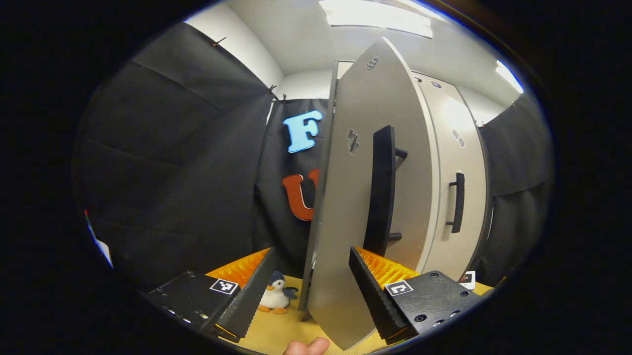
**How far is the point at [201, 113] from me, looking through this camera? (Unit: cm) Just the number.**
44.3

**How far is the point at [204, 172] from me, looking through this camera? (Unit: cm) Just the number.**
52.1

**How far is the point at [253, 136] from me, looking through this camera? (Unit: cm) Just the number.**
82.9

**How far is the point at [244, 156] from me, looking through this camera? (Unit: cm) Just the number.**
76.9

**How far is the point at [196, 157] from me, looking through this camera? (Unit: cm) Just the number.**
47.3

